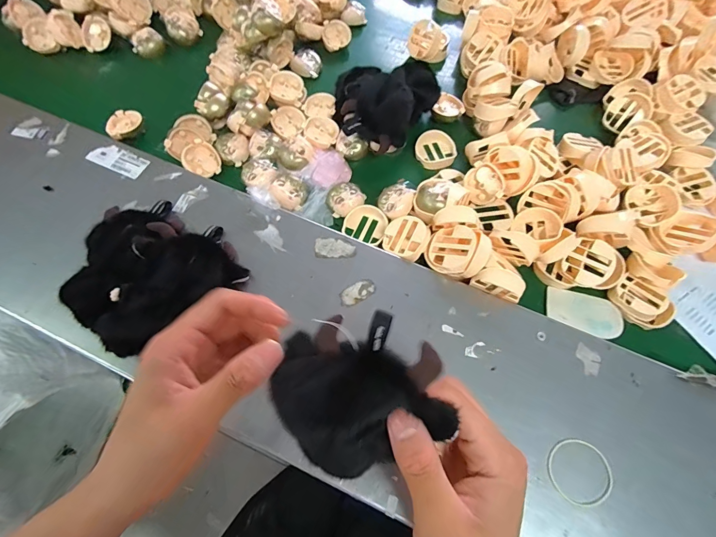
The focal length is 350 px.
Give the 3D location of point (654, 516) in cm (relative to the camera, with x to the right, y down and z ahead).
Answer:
(26.5, 22.3, 31.7)

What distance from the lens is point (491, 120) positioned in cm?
48.8

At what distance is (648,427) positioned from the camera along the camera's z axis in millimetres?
345

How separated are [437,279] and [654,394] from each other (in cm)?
24.1

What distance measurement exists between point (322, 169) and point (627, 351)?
0.41m

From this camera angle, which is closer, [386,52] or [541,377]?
[541,377]

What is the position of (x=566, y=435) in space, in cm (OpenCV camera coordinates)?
(19.9, 16.0, 33.7)

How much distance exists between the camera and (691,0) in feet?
1.71

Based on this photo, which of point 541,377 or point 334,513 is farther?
point 334,513

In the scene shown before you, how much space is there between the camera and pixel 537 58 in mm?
527

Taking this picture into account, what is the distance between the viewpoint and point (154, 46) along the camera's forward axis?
56.2cm

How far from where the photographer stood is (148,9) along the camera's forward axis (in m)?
0.57

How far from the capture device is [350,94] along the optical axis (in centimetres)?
46.2

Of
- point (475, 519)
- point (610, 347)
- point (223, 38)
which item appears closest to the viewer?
point (475, 519)

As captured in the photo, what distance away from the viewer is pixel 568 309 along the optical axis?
41.0cm

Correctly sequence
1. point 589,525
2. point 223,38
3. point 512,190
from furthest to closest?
point 223,38
point 512,190
point 589,525

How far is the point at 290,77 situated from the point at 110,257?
34.4cm

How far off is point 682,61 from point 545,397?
0.53 metres

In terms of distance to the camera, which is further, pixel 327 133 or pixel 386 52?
pixel 386 52

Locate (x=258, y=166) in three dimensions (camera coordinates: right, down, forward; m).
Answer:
(-0.133, -0.137, 0.474)

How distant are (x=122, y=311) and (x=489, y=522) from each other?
33.0 cm

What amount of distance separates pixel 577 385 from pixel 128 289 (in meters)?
0.45

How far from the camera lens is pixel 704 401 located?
0.35 m
